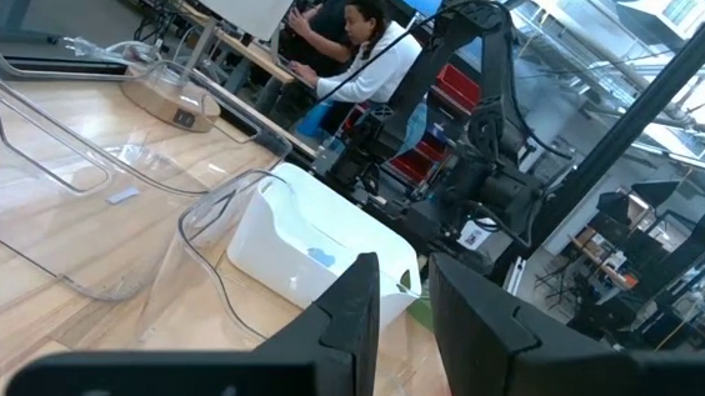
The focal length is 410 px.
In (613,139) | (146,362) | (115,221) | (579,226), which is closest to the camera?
(146,362)

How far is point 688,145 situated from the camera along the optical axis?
3.995 meters

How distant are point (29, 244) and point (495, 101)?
53.7cm

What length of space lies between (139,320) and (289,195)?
7.91 inches

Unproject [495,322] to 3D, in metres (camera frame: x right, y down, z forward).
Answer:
(0.024, 0.021, 0.066)

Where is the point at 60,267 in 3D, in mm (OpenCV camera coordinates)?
(-201, 48, 284)

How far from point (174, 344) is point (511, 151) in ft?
1.549

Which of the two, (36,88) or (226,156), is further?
(226,156)

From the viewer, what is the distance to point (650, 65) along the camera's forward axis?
3785 millimetres

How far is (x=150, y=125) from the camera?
0.567 m

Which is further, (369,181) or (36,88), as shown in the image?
(369,181)

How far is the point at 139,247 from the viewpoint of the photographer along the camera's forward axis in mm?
346

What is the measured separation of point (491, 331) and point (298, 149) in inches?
32.30

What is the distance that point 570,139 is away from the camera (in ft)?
13.300

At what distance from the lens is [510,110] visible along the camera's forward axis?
22.44 inches

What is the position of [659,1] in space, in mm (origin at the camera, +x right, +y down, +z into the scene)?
(2609, -1669, 3318)

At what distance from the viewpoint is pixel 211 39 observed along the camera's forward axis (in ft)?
2.076

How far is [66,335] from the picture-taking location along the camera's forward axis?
9.72 inches

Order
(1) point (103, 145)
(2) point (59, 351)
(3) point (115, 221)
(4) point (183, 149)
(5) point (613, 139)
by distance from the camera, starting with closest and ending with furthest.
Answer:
(2) point (59, 351)
(3) point (115, 221)
(1) point (103, 145)
(4) point (183, 149)
(5) point (613, 139)

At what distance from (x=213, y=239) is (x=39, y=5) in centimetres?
353.5

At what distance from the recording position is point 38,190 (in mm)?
335

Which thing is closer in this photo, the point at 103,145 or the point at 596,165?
the point at 103,145

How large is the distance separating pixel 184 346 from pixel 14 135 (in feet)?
0.855
